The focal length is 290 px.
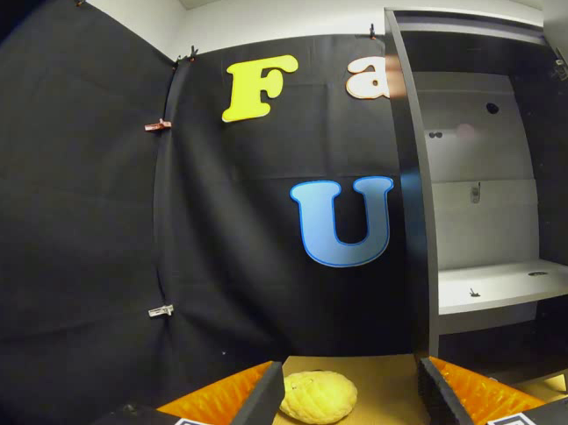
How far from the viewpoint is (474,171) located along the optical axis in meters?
0.594

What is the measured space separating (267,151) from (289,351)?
80.7cm

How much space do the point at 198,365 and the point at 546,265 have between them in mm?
1213

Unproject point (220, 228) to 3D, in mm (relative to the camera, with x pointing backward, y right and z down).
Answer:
(-945, -219, 58)

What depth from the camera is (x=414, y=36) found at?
42.2cm

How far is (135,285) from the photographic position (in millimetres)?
807

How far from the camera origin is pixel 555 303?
396mm

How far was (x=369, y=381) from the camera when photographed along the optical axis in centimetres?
63.5

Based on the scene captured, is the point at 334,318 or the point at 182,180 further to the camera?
the point at 182,180

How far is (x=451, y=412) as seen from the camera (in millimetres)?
66

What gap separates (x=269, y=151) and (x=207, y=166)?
0.745ft

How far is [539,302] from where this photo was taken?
47.2cm

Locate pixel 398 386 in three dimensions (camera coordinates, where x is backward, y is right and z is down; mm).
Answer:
(-575, 282, 537)

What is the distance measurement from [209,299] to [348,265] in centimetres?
51.6

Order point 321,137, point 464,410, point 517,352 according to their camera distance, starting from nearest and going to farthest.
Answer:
point 464,410, point 517,352, point 321,137

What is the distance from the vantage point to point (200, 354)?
3.052 feet

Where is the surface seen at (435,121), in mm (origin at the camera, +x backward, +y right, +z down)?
(-638, 392, -291)

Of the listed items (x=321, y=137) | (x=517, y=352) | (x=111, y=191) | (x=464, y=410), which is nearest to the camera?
(x=464, y=410)

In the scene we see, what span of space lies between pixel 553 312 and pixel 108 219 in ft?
4.133

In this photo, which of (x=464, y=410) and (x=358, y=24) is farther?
(x=358, y=24)

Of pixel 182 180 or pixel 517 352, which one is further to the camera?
pixel 182 180

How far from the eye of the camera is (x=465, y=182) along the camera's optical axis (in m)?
0.592

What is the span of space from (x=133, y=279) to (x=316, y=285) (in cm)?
61.4
